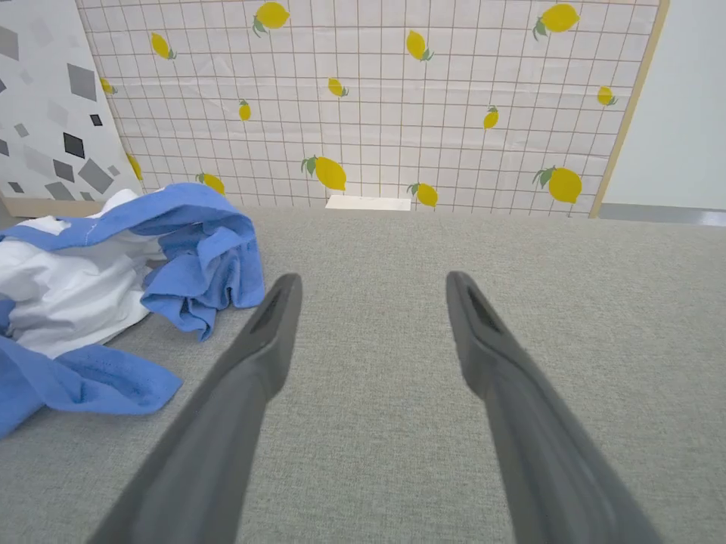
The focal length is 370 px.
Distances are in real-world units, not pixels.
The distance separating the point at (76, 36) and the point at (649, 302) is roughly 1189mm.
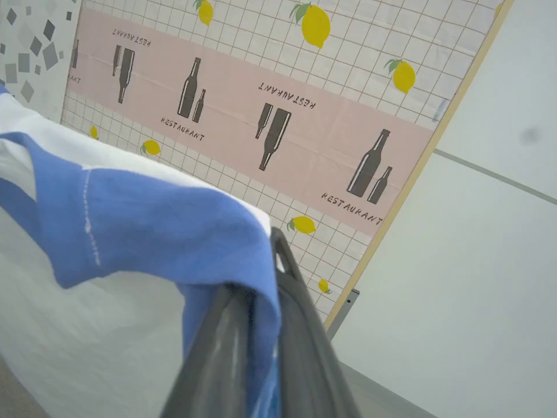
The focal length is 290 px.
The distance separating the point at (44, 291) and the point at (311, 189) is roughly 704mm.
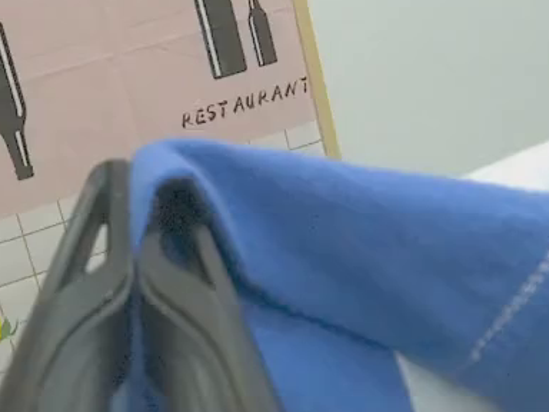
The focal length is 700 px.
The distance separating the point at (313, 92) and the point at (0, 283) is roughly 443mm.
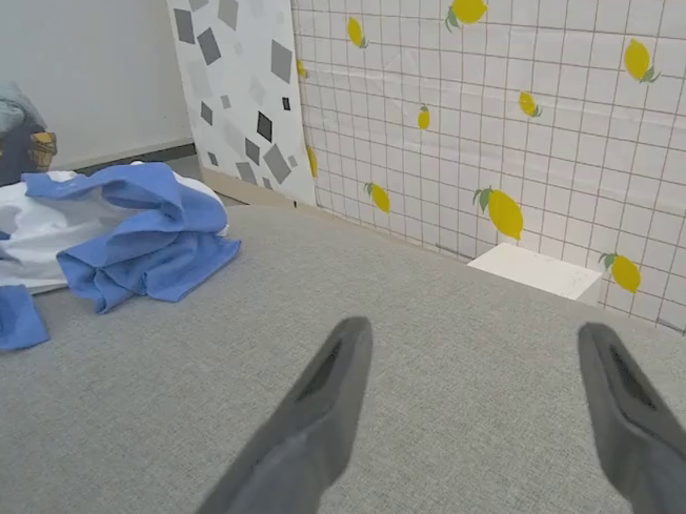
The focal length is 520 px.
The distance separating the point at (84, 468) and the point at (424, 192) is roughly 907mm.
